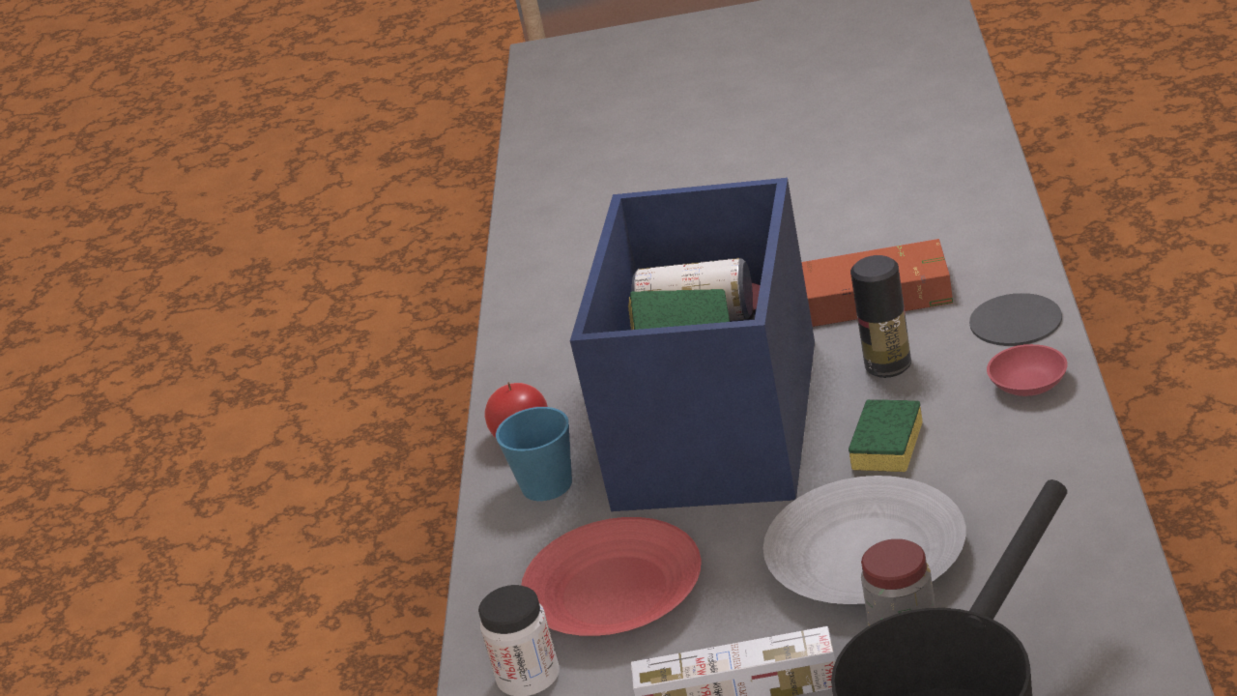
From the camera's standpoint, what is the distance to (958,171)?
269.5 centimetres

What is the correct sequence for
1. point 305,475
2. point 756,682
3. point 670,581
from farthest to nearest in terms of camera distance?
point 305,475 > point 670,581 > point 756,682

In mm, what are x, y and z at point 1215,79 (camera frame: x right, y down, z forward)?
(1218, -548, 4241)

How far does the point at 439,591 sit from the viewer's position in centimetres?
330.9

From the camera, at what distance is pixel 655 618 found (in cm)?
202.1

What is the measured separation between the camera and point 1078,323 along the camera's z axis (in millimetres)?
2352

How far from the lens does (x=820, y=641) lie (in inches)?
75.48

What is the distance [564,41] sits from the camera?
3284 mm

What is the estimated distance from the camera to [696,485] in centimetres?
218.5

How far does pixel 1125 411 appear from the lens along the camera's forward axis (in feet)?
11.034

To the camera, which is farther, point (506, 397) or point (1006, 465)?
point (506, 397)

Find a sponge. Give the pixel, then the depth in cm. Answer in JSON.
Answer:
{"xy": [885, 435], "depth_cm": 219.4}

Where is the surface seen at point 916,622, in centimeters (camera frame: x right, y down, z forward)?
(26.6, 24.5, 185.6)

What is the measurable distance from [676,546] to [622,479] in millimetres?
112

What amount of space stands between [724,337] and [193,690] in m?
1.475

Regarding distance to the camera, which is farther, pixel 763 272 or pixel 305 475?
pixel 305 475

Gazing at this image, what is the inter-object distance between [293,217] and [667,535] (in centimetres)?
253.5

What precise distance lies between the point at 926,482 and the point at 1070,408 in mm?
190

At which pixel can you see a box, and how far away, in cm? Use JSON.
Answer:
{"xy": [742, 668], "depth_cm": 190.7}
